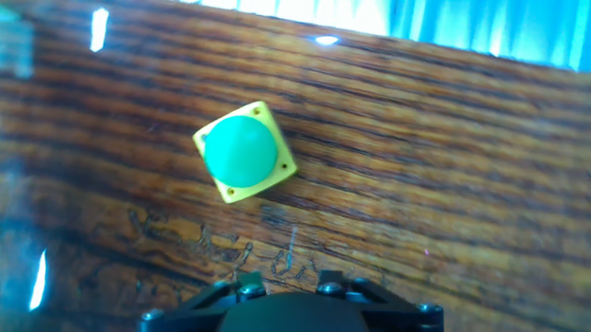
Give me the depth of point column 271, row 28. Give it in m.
0.434 m
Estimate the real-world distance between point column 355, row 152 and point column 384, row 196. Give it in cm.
5.4 cm
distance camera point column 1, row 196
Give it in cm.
44.6 cm
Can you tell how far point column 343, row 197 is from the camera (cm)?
42.7 cm
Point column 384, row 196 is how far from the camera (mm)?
424 mm
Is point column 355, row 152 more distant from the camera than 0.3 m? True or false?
true
